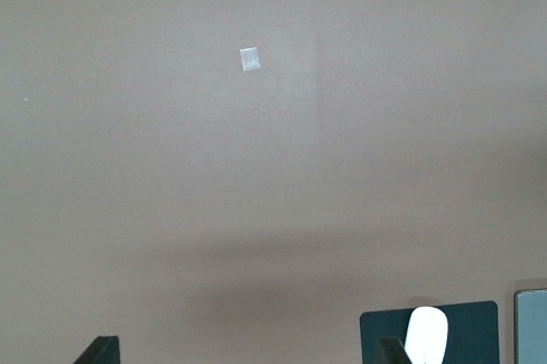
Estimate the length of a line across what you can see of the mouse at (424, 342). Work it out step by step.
True size: about 6.1 cm
Opposite edges: (405, 339), (445, 346)
Apparent size = sqrt((445 - 405)^2 + (346 - 339)^2) = 41 px
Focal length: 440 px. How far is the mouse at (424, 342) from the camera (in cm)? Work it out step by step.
Distance = focal length * true size / apparent size = 440 * 6.1 / 41 = 65.5 cm
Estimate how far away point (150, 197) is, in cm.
62.9
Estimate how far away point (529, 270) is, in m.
0.640
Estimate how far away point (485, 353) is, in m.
0.654
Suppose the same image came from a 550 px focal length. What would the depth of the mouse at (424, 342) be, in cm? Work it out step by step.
Distance = focal length * true size / apparent size = 550 * 6.1 / 41 = 81.8 cm
